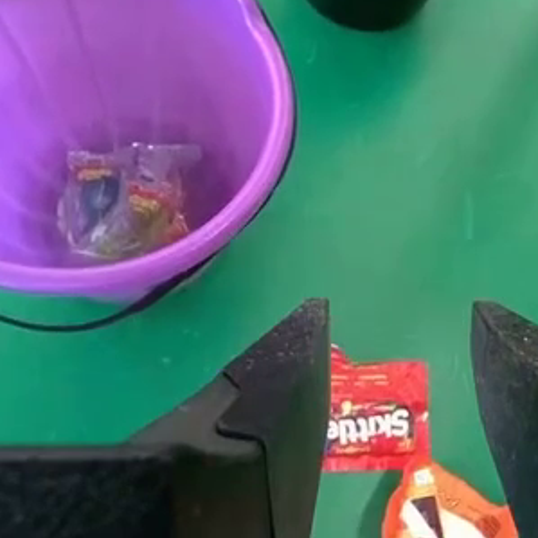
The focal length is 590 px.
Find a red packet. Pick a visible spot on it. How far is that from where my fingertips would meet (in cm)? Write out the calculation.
Where the fingertips would meet: at (404, 325), depth ≈ 11.0 cm
Red packet: at (378, 391), depth ≈ 33.2 cm
Forward = object depth - fingertip depth = 33.2 - 11.0 = 22.2 cm
Right of the fingertips ≈ 0.6 cm
Down from the fingertips ≈ 7.7 cm
Distance = sqrt(forward^2 + right^2 + down^2) = sqrt(22.2^2 + 0.6^2 + 7.7^2) = 23.5 cm
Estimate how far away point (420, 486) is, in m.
0.302
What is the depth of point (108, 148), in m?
0.362
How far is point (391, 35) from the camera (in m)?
0.450
